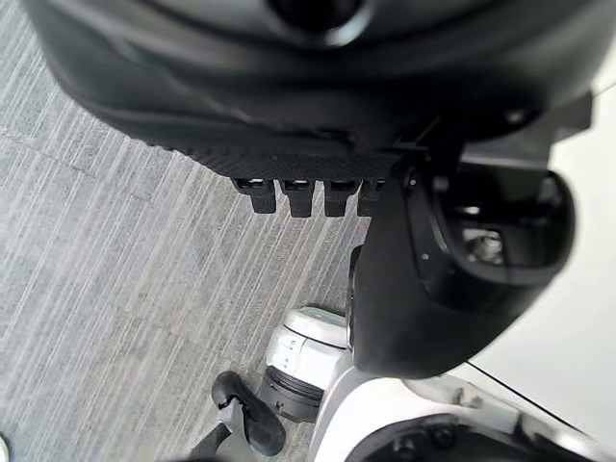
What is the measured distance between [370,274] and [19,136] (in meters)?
0.847

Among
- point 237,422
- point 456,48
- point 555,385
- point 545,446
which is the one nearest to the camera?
point 456,48

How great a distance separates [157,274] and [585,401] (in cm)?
67.1

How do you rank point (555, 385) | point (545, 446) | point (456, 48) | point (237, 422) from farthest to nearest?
point (237, 422) > point (555, 385) > point (545, 446) > point (456, 48)

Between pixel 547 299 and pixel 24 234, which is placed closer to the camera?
pixel 547 299

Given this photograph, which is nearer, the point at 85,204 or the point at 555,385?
the point at 555,385

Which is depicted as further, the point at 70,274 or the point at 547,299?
the point at 70,274

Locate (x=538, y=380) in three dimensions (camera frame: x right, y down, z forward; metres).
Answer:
(0.226, 0.138, 0.298)

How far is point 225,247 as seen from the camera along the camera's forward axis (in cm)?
60.0

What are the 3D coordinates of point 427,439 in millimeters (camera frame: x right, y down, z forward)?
(41, 73, 110)

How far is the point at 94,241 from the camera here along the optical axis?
0.588 meters

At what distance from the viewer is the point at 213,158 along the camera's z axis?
2.89 inches

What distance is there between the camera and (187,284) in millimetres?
598

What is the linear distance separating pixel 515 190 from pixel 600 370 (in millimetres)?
312

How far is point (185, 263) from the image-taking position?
0.597 m

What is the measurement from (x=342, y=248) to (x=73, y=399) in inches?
25.53

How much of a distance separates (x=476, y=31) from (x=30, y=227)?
82.5 cm

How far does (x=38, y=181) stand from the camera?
1.907ft

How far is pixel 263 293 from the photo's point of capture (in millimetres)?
604

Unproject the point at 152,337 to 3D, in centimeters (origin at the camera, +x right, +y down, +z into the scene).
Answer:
(-35.0, 18.5, 59.7)

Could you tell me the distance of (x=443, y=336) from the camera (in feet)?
0.201

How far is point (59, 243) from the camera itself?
586 millimetres

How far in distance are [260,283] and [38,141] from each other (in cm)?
54.3
